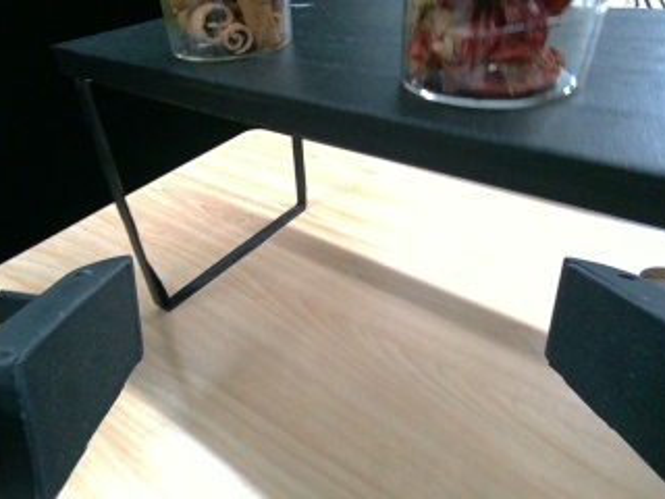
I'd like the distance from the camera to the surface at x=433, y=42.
151 mm

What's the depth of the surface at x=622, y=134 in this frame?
136 mm

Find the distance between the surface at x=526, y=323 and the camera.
313 mm

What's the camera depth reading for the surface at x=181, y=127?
625 mm

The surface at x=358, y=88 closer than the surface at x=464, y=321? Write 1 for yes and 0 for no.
1

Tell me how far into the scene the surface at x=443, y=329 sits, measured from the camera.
312 mm

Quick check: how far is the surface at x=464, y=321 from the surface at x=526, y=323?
40 mm

